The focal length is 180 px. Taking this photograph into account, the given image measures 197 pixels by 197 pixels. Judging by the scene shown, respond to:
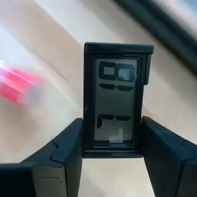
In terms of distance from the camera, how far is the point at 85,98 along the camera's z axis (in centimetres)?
9.6

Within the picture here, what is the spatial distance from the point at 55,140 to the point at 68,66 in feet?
0.406

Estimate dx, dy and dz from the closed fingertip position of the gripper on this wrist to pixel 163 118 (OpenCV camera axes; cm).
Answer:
(5.4, 0.2, 6.7)

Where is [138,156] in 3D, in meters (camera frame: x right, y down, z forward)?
(0.022, 0.032, 0.098)

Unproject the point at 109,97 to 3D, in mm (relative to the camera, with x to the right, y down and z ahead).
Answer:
(6, 0, 96)

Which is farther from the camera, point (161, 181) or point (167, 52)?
point (167, 52)

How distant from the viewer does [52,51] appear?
0.190 metres

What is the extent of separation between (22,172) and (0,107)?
0.185 metres

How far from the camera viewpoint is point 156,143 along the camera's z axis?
0.261 ft

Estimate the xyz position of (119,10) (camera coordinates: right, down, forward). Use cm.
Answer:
(2.2, -9.1, 18.2)

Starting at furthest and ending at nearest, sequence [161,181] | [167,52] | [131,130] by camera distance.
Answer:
[167,52]
[131,130]
[161,181]

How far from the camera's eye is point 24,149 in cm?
19.2

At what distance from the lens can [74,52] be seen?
0.613ft

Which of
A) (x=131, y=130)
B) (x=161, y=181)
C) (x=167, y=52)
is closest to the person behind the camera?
(x=161, y=181)

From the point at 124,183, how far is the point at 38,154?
0.141 meters

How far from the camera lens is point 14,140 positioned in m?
0.193

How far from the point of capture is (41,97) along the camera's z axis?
0.190 meters

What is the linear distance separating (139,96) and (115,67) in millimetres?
21

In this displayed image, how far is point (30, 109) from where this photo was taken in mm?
191

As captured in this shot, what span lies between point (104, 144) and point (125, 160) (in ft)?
0.299

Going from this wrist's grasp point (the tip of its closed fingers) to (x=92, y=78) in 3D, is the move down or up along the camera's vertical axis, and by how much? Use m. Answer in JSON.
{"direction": "up", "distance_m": 0.028}

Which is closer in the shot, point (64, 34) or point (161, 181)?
point (161, 181)

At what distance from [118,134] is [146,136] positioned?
16 millimetres

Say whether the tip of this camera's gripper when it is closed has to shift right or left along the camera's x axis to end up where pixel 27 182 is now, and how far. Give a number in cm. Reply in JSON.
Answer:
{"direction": "left", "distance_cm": 2.5}

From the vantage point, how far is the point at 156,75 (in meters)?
0.178

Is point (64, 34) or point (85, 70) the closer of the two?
point (85, 70)

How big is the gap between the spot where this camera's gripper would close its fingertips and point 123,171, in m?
0.092
